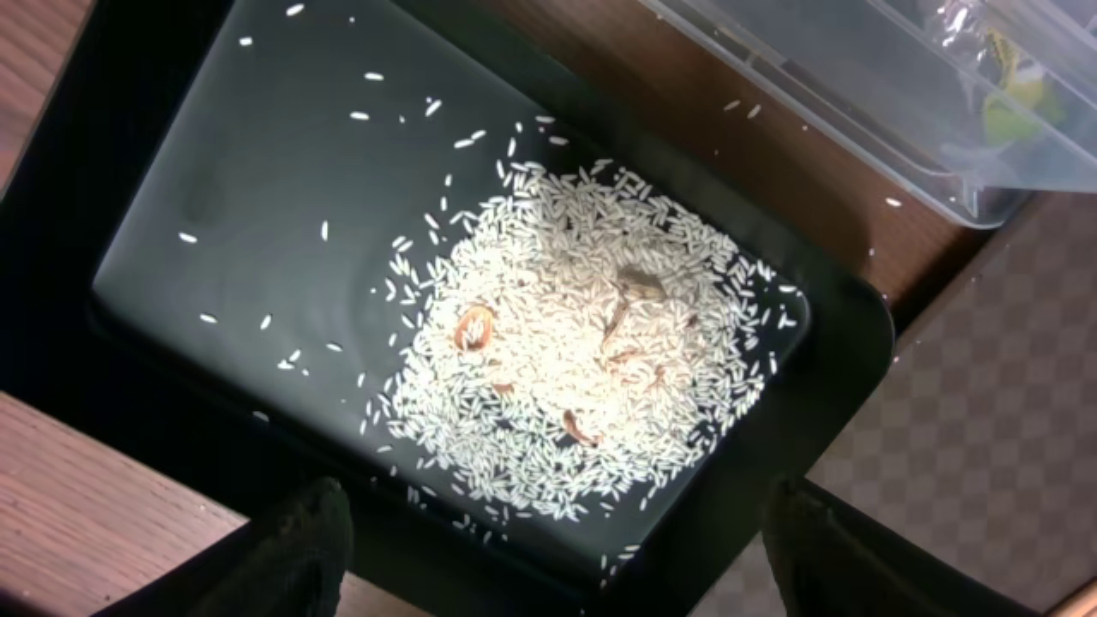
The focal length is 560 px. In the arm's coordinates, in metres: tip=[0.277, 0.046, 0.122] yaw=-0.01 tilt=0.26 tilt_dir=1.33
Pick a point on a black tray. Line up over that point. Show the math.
Black tray: pixel (268, 168)
Where the gripper would land: (530, 331)
Offset right in the picture ≈ -0.098 m
Offset up in the picture ≈ 0.061 m
Picture right, in the arm's axes = (cos(yaw), sin(yaw)) = (cos(-0.01), sin(-0.01)) = (1.000, -0.010)
Picture up, in the arm's axes = (-sin(yaw), cos(yaw)) = (0.010, 1.000)
Move = offset right × picture right + offset up × picture up = -0.098 × (1.000, -0.010) + 0.061 × (0.010, 1.000) = (-0.097, 0.062) m
Target = tip + move = (0.277, 0.046) + (-0.097, 0.062) = (0.180, 0.108) m
Length of the move = √((-0.097)² + 0.062²) = 0.115 m
Lined up before moving (within 0.02 m)? 0.115 ≥ 0.02, so no
